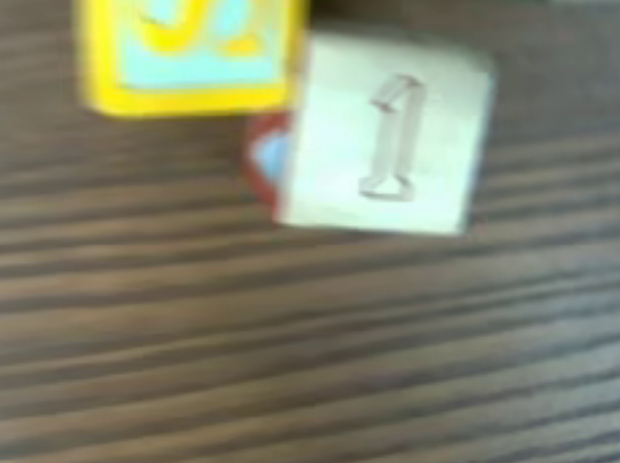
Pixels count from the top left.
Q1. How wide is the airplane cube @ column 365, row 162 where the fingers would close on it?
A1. Approx. 3.7 centimetres.

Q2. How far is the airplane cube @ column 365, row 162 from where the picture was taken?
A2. Approx. 13.2 centimetres.

